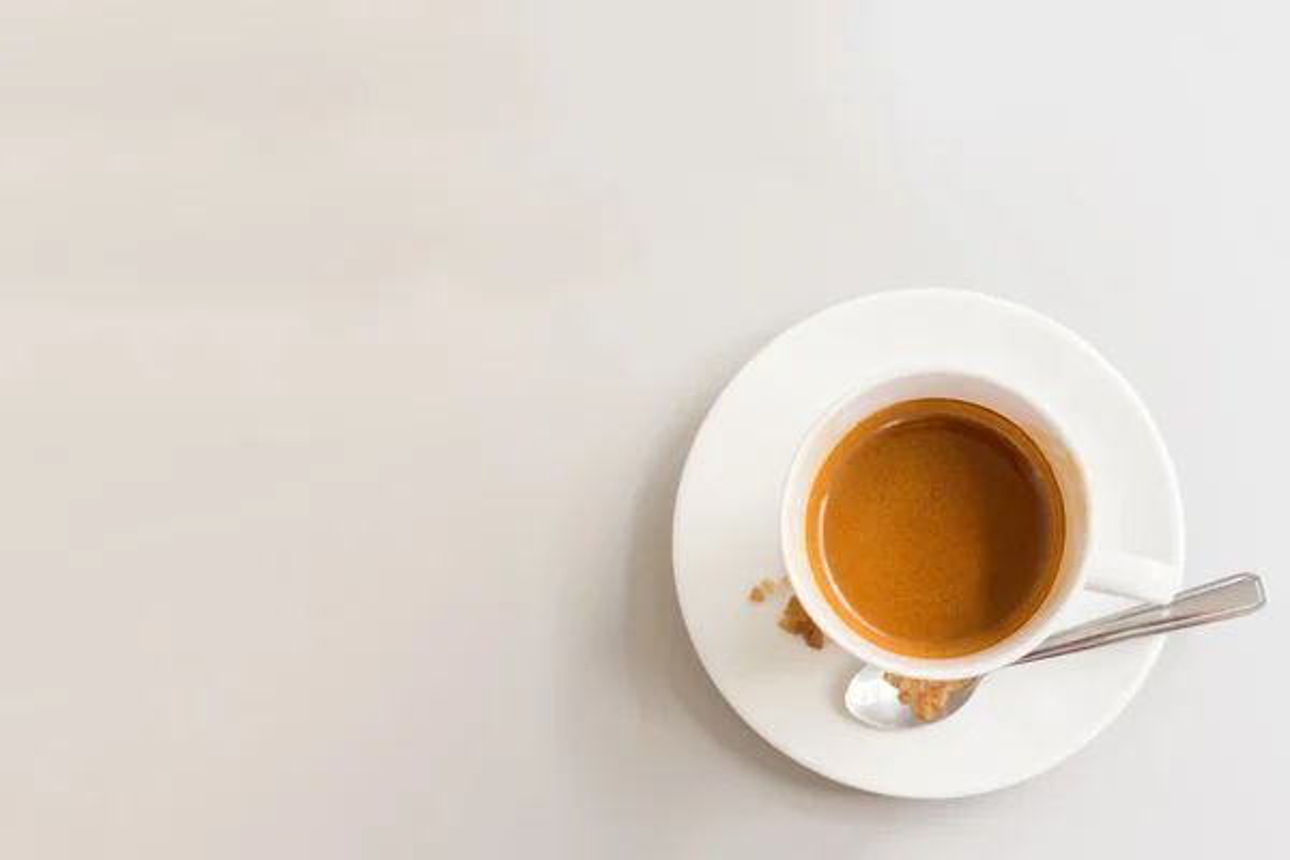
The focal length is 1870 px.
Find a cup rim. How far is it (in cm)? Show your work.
Position in the image: (854, 637)
Edge pixels: (850, 390), (964, 676)
Size in the image = √((964 − 850)² + (676 − 390)²) = 308 px
True size ≈ 7.7 cm
Depth = focal length × true size ÷ size in the image = 1870 × 7.7 ÷ 308 = 46.8 cm
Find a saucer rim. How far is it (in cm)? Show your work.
Position in the image: (1045, 327)
Edge pixels: (947, 289), (947, 796)
Size in the image = 796 − 289 = 507 px
True size ≈ 13.7 cm
Depth = focal length × true size ÷ size in the image = 1870 × 13.7 ÷ 507 = 50.5 cm
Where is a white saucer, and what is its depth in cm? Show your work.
Position in the image: (751, 545)
Edge pixels: (854, 785), (966, 295)
Size in the image = √((966 − 854)² + (785 − 295)²) = 503 px
True size ≈ 14.0 cm
Depth = focal length × true size ÷ size in the image = 1870 × 14.0 ÷ 503 = 52.0 cm
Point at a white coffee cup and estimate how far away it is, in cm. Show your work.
Position in the image: (1073, 491)
Edge pixels: (790, 469), (1172, 581)
Size in the image = √((1172 − 790)² + (581 − 469)²) = 398 px
True size ≈ 10.2 cm
Depth = focal length × true size ÷ size in the image = 1870 × 10.2 ÷ 398 = 47.9 cm
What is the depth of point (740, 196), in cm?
57.5
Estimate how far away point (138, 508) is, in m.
0.592
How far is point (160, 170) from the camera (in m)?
0.603
